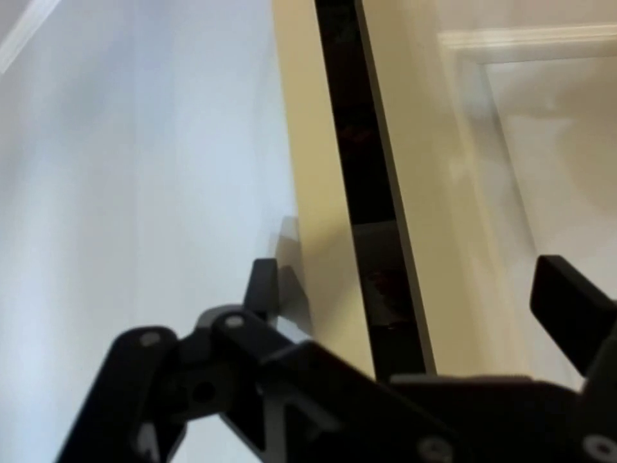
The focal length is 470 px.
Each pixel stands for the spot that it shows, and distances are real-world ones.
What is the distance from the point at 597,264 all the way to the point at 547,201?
7.6 cm

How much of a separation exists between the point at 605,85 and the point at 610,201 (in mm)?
138

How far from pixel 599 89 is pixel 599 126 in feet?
0.149

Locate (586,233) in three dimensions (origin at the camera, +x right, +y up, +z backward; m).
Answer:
(0.276, -0.002, -0.461)

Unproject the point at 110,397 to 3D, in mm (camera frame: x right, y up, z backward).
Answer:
(-37, -31, -90)

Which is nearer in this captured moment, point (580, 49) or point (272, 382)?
point (272, 382)

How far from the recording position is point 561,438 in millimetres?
80

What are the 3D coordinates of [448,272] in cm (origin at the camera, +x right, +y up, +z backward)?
(13.2, -3.8, -44.0)

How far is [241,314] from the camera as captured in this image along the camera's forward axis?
11.7 centimetres

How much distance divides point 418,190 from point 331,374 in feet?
1.279

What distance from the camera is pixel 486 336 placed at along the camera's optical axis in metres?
0.426

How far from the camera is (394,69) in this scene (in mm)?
494

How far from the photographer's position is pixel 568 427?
3.09 inches

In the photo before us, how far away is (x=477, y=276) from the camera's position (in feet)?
1.449

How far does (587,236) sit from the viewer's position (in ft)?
1.508

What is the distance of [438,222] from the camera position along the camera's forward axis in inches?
17.80

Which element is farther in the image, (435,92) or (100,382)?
(435,92)

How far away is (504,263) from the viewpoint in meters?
0.448

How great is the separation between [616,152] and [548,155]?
7.8 cm

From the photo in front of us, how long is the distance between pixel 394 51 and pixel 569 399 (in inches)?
18.45

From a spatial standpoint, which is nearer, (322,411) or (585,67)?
(322,411)
